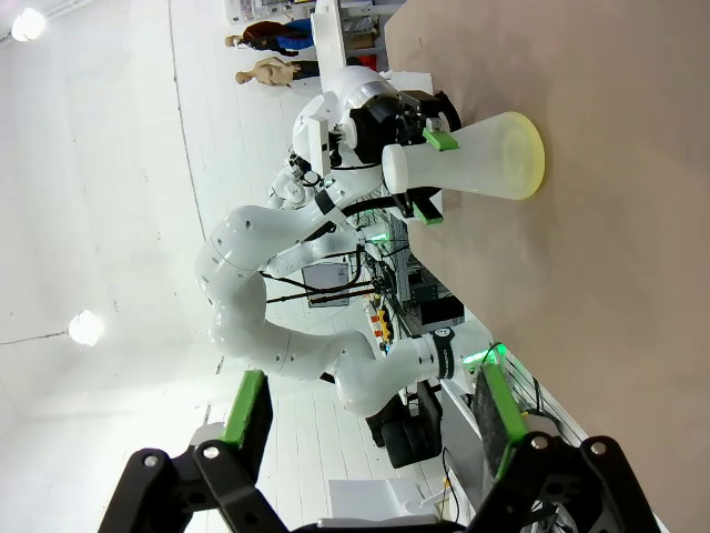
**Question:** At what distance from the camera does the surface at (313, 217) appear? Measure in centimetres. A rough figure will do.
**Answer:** 67 centimetres

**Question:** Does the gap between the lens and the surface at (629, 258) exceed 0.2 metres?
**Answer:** yep

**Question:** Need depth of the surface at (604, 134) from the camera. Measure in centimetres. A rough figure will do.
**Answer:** 30 centimetres

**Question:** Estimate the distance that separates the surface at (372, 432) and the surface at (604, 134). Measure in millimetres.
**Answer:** 3239 millimetres

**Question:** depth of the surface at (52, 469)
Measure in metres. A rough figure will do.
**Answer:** 2.57 metres

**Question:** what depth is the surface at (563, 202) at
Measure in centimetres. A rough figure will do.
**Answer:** 38 centimetres

